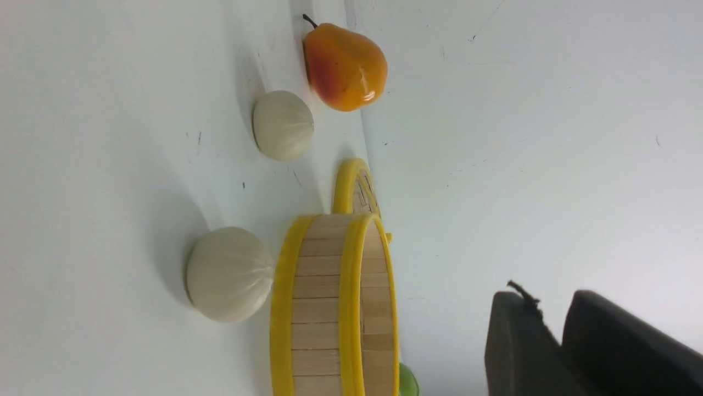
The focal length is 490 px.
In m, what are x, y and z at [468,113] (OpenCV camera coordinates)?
(0.177, -0.141, 0.770)

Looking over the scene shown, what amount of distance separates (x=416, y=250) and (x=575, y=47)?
431 millimetres

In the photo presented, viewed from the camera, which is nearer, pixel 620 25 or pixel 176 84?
pixel 176 84

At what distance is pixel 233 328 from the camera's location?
1.022ft

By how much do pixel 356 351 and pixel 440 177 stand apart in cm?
52.3

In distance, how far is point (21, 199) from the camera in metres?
0.165

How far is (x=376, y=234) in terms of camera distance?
1.697 ft

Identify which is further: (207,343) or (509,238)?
(509,238)

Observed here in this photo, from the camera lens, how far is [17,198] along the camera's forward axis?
0.163m

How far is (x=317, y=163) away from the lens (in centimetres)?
53.1

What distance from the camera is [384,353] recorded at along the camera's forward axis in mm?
555

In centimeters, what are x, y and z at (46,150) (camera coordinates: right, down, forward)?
(-10.9, -1.9, 17.7)

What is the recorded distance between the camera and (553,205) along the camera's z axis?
0.831 meters

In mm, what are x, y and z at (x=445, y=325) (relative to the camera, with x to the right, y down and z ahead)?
(187, 250, 1027)

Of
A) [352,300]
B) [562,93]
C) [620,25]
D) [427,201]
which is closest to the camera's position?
[352,300]

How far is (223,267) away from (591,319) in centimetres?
19.3

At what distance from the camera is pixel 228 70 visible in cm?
33.0

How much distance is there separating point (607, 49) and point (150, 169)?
0.666 meters

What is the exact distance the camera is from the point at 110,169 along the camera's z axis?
208 mm

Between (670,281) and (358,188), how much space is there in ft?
2.044

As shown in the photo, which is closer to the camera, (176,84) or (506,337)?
(506,337)

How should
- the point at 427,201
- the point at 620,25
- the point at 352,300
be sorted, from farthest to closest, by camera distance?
the point at 427,201
the point at 620,25
the point at 352,300

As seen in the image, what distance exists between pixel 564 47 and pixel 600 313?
68.7 centimetres
